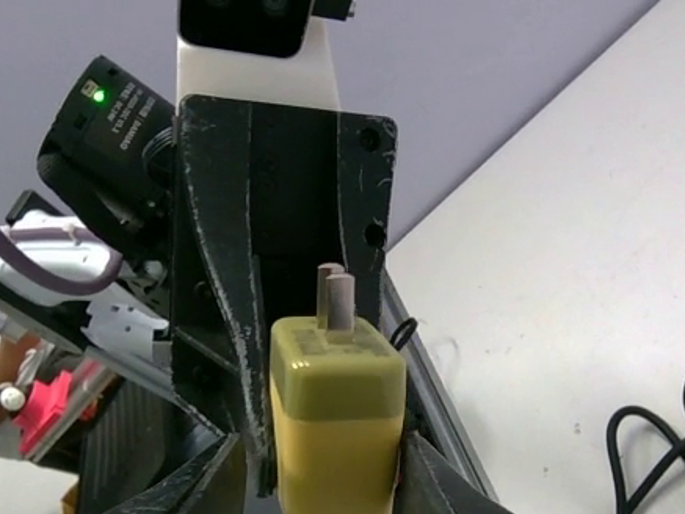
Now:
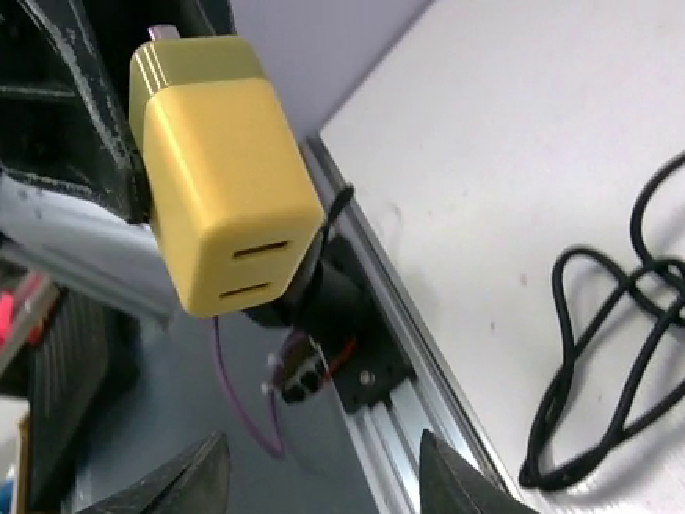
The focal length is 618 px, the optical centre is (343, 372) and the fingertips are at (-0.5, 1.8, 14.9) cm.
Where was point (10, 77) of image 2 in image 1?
[194, 324]
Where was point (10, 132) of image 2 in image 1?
[185, 362]
